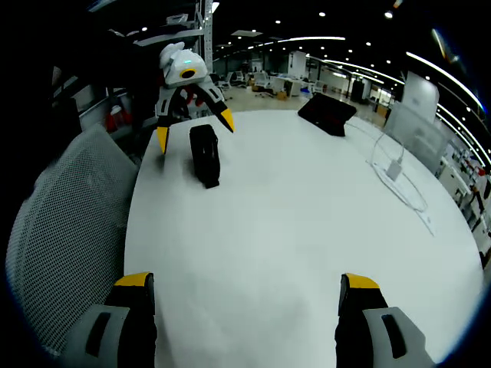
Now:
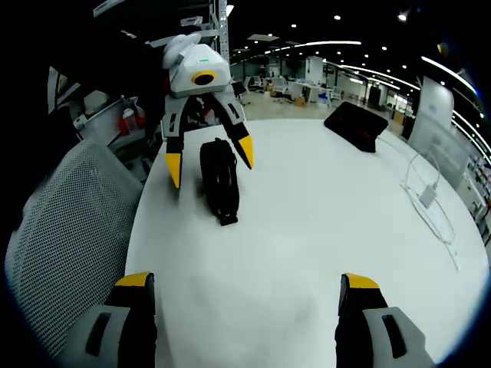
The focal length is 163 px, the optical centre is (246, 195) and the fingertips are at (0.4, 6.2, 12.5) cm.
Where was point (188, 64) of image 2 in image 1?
[177, 64]
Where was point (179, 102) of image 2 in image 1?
[170, 91]
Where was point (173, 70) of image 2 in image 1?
[166, 69]
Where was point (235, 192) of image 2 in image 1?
[217, 164]
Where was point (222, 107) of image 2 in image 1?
[204, 91]
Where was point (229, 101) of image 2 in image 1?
[209, 87]
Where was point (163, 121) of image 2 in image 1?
[157, 105]
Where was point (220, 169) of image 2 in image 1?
[206, 145]
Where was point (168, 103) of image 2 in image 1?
[161, 91]
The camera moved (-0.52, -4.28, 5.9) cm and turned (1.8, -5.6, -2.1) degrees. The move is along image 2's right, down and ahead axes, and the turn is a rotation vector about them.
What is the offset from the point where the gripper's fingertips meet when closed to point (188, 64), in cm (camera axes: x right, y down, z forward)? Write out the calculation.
Same point in image 1: (177, 64)
Lens distortion: too large to triangulate
Depth ≈ 13.3 cm
Right of the camera ≈ -6.7 cm
Down from the camera ≈ -15.1 cm
Offset = (right, down, depth) - fingertips = (-6.7, -15.1, 13.3) - (0.4, 6.2, 12.5) = (-7.1, -21.3, 0.8) cm
Would closing now pinch that exact spot? no
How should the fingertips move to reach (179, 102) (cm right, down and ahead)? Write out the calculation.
Same point in image 1: (170, 91)
Lens distortion: too large to triangulate
Depth ≈ 18.3 cm
Right of the camera ≈ -9.1 cm
Down from the camera ≈ -12.7 cm
Offset = (right, down, depth) - fingertips = (-9.1, -12.7, 18.3) - (0.4, 6.2, 12.5) = (-9.5, -18.9, 5.8) cm
Would closing now pinch that exact spot? no
